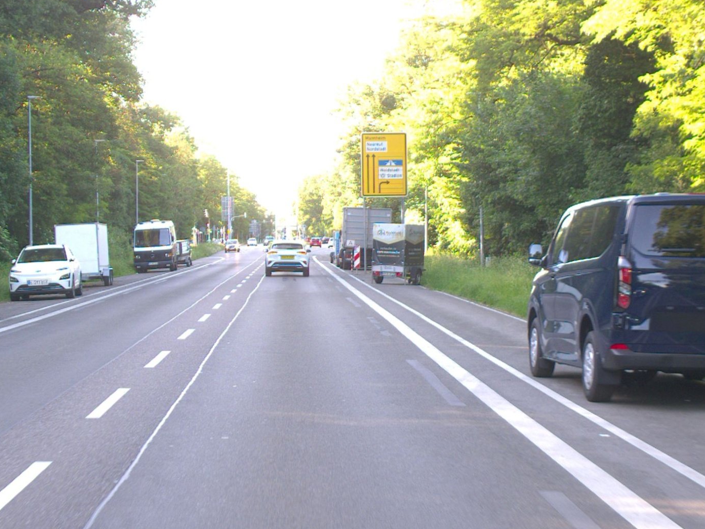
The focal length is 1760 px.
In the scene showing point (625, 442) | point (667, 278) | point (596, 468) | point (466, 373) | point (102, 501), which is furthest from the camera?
point (466, 373)

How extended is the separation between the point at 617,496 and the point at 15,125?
6911cm

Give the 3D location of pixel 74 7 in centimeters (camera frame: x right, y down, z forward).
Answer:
(-942, -863, 5931)

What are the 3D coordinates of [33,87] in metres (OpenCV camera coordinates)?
(-14.30, -7.85, 78.26)

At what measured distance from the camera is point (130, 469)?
11.7 metres

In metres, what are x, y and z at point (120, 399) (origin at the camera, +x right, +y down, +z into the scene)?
(-2.22, 1.29, 16.77)

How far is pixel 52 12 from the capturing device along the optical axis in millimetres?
57432

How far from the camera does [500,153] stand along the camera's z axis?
74.5 m

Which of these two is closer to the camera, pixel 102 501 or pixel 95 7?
pixel 102 501

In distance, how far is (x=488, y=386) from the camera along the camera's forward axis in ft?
61.7

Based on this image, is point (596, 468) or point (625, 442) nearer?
point (596, 468)

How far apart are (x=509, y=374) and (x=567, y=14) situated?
30.8 metres

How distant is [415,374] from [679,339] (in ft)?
16.2

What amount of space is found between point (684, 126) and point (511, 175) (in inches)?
1124

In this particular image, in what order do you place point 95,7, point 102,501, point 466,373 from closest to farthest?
point 102,501 → point 466,373 → point 95,7

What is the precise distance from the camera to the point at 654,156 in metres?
51.5

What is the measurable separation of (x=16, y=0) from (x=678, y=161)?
23.5 metres

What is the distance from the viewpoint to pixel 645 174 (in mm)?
54447

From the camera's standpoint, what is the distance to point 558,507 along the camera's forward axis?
1029 cm

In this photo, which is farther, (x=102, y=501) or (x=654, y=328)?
(x=654, y=328)

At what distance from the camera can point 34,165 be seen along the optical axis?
256 ft

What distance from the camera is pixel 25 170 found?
78.1 m

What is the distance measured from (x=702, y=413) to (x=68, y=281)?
34814 millimetres
